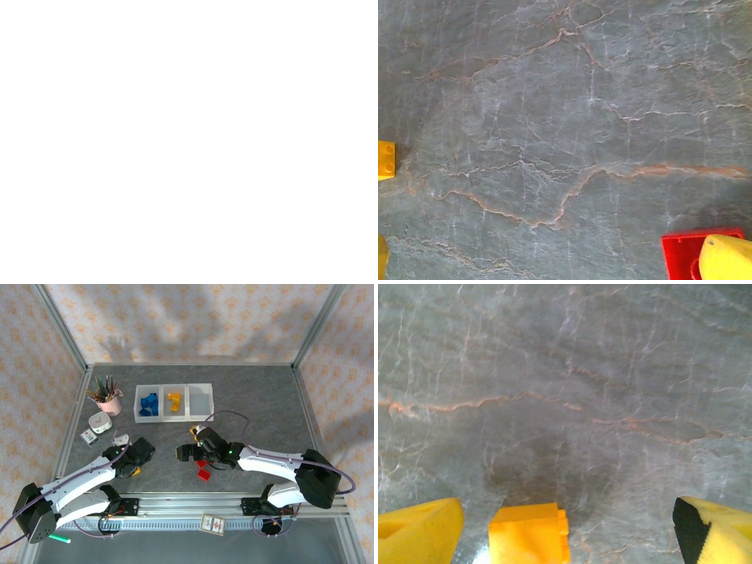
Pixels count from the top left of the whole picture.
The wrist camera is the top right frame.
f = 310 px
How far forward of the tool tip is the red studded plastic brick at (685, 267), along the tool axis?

2.5 cm.

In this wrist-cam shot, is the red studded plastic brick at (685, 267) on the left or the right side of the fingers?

Right.

